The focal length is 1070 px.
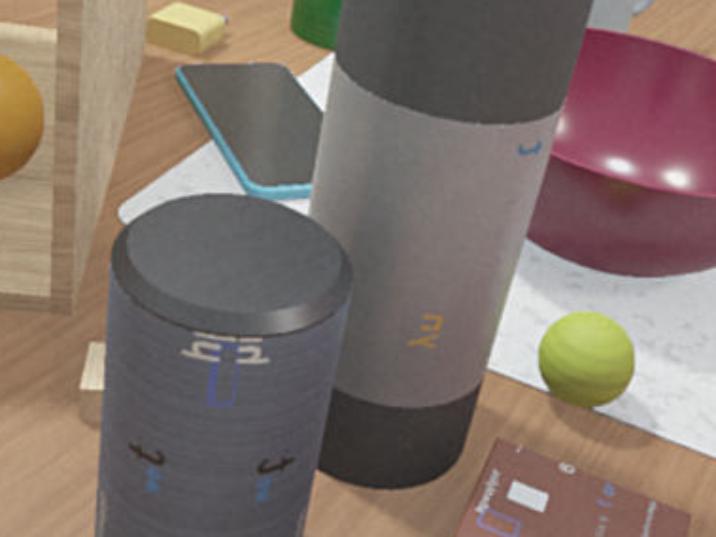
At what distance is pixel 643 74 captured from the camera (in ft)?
2.041

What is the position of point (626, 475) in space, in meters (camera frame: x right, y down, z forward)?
(0.105, 0.080, 0.424)

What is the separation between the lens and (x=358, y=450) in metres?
0.385

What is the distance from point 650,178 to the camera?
2.016ft

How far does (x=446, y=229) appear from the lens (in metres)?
0.333

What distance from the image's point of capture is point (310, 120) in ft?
2.019

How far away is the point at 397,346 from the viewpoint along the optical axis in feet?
1.175

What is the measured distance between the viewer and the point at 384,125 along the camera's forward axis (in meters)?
0.320

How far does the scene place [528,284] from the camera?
20.60 inches

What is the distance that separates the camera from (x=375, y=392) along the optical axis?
0.370 meters
